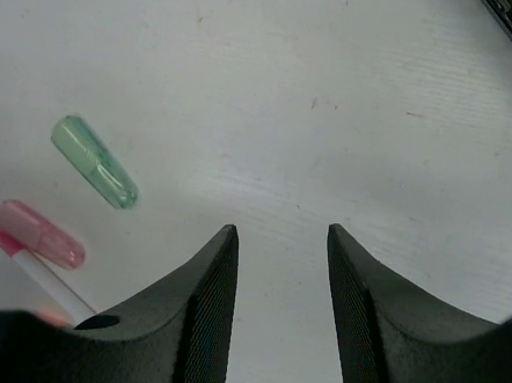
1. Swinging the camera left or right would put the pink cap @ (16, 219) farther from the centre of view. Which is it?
right
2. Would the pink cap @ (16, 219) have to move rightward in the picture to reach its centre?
yes
